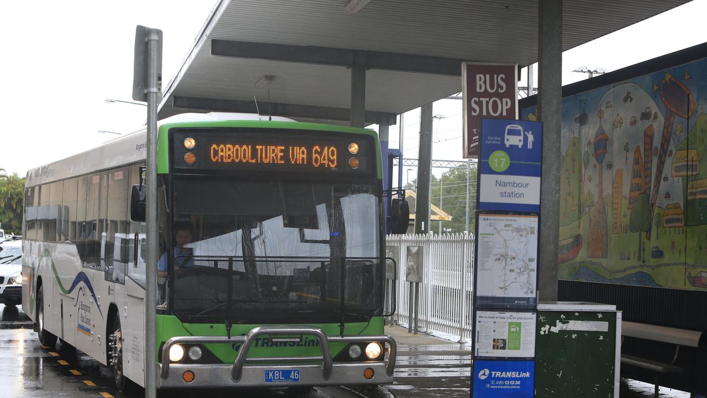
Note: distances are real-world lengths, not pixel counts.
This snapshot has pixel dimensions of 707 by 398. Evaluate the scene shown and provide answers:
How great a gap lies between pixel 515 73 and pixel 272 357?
7161 millimetres

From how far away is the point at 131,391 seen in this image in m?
10.8

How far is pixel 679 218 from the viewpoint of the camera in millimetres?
10141

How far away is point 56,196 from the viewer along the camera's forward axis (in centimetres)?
1494

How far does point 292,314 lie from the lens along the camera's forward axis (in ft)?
28.6

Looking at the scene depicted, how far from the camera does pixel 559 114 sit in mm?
11227

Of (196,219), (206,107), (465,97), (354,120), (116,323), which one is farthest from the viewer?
(206,107)

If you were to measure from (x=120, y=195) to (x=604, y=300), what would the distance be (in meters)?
6.16

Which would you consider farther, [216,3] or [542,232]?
[216,3]

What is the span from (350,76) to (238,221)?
39.4 feet

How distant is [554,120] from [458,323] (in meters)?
7.71

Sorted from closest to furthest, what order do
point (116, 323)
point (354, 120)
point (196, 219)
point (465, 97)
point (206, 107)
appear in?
point (196, 219) < point (116, 323) < point (465, 97) < point (354, 120) < point (206, 107)

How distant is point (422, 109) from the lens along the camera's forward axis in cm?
2422

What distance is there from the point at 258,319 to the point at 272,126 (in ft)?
6.32

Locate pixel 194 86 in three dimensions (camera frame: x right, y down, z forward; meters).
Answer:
(-3.81, -2.69, 21.84)

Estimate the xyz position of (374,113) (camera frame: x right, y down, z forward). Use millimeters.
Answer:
(565, -2327, 24891)

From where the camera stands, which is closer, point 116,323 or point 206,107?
point 116,323

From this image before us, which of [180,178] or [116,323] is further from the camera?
[116,323]

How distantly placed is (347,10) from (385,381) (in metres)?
7.29

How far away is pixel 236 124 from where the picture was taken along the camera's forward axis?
9.09 meters

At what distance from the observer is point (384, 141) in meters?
24.4

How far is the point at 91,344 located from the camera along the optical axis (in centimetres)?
1194

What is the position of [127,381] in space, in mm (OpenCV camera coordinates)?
(-2633, 2125, 10625)
